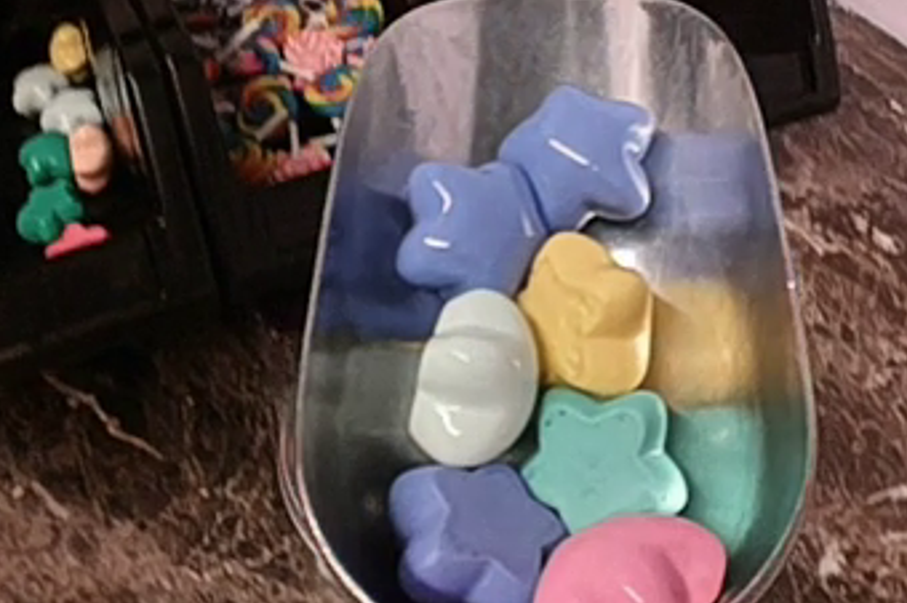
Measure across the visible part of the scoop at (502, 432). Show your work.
Actual size: about 5.8 cm
Edges: (298, 394), (807, 489)
Size in the image = sqrt((807 - 298)^2 + (489 - 394)^2) = 518 px
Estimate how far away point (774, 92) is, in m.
0.330
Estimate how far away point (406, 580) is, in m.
0.098
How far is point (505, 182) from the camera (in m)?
0.128
